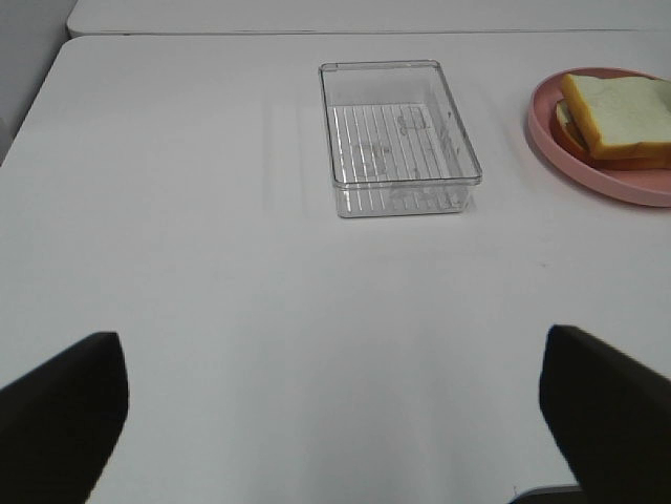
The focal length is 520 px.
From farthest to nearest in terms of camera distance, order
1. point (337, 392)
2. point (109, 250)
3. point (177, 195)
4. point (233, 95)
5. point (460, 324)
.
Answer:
point (233, 95)
point (177, 195)
point (109, 250)
point (460, 324)
point (337, 392)

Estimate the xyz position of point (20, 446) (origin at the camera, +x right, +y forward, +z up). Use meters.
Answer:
(-0.049, 0.082, -0.034)

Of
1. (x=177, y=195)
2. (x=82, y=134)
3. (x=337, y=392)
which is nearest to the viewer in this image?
(x=337, y=392)

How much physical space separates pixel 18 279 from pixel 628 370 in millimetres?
458

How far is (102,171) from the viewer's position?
20.32 inches

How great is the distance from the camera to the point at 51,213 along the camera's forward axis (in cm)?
47.8

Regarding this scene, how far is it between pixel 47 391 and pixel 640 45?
808 millimetres

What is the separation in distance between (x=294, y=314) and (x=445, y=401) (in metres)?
0.131

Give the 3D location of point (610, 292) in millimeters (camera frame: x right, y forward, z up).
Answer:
(232, 436, -53)

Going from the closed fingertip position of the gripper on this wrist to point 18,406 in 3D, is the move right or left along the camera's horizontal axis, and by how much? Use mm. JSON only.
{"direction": "left", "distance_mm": 51}

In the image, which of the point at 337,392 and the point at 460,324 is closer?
the point at 337,392

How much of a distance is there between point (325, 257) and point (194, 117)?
24.4 centimetres

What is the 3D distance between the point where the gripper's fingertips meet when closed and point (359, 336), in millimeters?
287

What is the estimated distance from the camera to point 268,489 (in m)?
0.329

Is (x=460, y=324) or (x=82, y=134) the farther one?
(x=82, y=134)

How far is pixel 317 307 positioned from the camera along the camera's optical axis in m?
0.419

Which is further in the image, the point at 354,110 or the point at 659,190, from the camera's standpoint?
the point at 354,110

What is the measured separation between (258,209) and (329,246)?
8.0cm

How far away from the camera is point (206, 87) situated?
614mm

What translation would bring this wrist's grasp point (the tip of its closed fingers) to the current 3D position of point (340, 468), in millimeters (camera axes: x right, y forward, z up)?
(5, 217, -123)

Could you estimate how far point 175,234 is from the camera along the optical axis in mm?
466

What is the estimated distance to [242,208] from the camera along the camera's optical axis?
0.489 meters

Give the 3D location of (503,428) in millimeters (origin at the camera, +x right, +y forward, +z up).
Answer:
(117, 357, -137)

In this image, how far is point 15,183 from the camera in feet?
1.651

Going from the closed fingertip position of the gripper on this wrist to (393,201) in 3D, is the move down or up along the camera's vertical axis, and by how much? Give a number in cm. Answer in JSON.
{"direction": "up", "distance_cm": 5.8}

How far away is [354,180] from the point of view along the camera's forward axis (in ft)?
1.703

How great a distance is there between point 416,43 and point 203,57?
278 mm
